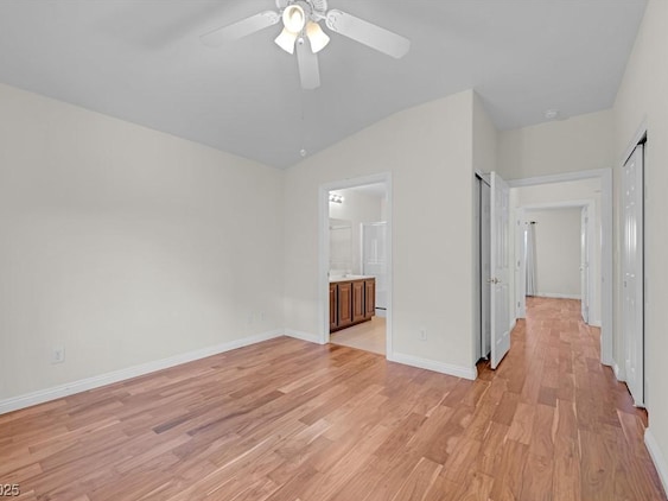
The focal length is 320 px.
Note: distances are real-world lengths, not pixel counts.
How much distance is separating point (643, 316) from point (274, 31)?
342 centimetres

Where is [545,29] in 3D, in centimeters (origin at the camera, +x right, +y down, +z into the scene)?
(148, -155, 223)

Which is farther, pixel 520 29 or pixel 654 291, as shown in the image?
pixel 520 29

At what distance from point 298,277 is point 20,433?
9.90 feet

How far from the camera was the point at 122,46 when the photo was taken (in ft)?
7.29

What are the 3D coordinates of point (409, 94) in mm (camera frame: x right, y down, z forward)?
(749, -1538, 3123)

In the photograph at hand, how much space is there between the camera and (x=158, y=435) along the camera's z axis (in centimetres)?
214

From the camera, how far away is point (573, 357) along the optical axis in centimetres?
366

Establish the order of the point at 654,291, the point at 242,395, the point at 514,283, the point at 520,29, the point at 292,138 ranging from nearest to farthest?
the point at 654,291 < the point at 520,29 < the point at 242,395 < the point at 292,138 < the point at 514,283

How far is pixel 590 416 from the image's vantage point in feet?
7.77

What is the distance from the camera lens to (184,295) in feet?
11.5

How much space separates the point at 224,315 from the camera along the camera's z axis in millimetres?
3914

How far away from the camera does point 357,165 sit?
12.8ft

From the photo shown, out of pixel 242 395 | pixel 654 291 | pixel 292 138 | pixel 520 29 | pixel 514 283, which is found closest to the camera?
pixel 654 291

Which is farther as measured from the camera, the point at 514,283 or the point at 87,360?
the point at 514,283

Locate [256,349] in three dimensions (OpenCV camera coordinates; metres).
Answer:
(-0.97, 1.25, 3.98)

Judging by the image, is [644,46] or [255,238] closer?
[644,46]

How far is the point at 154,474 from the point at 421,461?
5.01 feet

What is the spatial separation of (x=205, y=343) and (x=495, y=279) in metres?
3.31

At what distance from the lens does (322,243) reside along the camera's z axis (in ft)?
14.0

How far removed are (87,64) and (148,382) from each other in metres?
2.71

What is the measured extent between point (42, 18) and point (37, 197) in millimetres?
1320

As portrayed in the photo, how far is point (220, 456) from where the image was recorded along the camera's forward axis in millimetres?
1918
